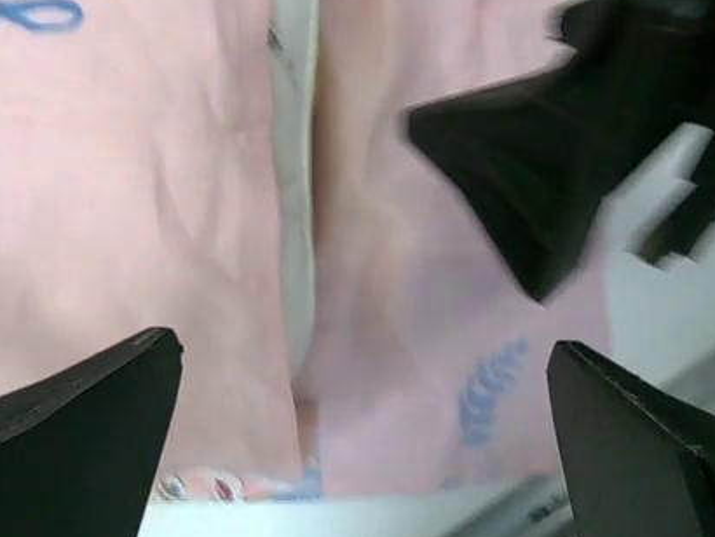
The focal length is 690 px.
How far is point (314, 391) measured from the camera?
355 millimetres

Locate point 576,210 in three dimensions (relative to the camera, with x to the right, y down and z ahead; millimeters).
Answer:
(57, -15, 176)

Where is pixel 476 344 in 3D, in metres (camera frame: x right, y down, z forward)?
(0.065, 0.041, 0.370)

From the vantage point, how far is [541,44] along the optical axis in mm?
391

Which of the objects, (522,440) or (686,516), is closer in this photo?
(686,516)

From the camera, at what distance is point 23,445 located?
9.2 cm

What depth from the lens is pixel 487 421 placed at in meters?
0.366

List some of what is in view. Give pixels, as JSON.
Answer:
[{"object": "white strip", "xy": [292, 114]}]

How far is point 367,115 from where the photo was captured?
0.373 meters

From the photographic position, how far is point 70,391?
0.108 meters

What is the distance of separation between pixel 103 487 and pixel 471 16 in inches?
13.54

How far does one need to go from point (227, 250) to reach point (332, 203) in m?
0.060

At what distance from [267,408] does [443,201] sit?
14.3 cm

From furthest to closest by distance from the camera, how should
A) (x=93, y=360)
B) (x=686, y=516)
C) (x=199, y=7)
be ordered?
1. (x=199, y=7)
2. (x=93, y=360)
3. (x=686, y=516)

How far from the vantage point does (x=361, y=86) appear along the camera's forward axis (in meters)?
0.374

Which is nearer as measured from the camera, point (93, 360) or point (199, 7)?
point (93, 360)

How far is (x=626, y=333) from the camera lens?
383mm

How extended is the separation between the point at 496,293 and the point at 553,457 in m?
0.095
